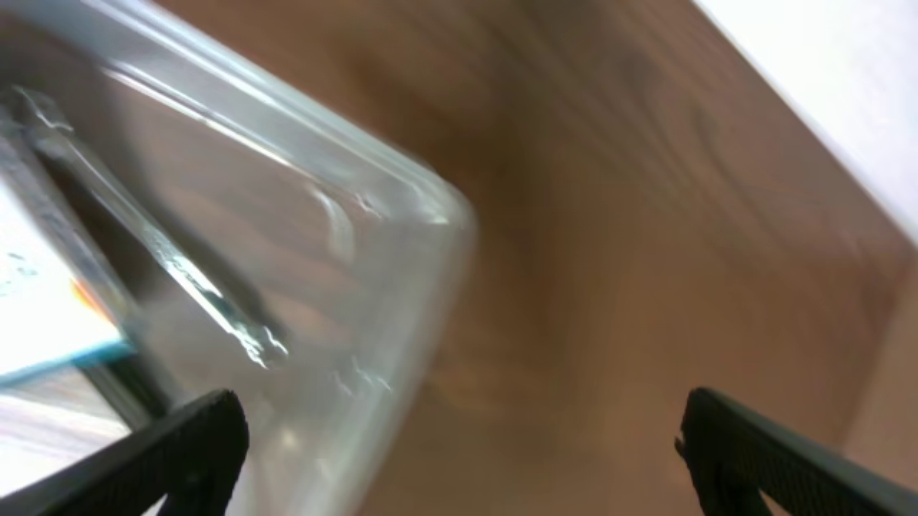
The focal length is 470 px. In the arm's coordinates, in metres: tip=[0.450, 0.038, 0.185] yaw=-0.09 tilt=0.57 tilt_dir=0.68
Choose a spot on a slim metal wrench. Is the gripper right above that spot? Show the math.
Slim metal wrench: at (52, 138)
Spot straight below the gripper: (317, 301)
Error right in the picture ≈ -0.121 m
Error up in the picture ≈ 0.083 m
Picture right, in the arm's axes = (cos(yaw), sin(yaw)) = (cos(-0.09), sin(-0.09)) = (0.996, -0.090)
Picture up, in the arm's axes = (-sin(yaw), cos(yaw)) = (0.090, 0.996)
Move = error right × picture right + error up × picture up = -0.121 × (0.996, -0.090) + 0.083 × (0.090, 0.996) = (-0.113, 0.094) m
Target = tip + move = (0.450, 0.038) + (-0.113, 0.094) = (0.337, 0.132) m
Length of the move = √((-0.113)² + 0.094²) = 0.147 m
Lined up (within 0.02 m)? 0.147 ≥ 0.02, so no
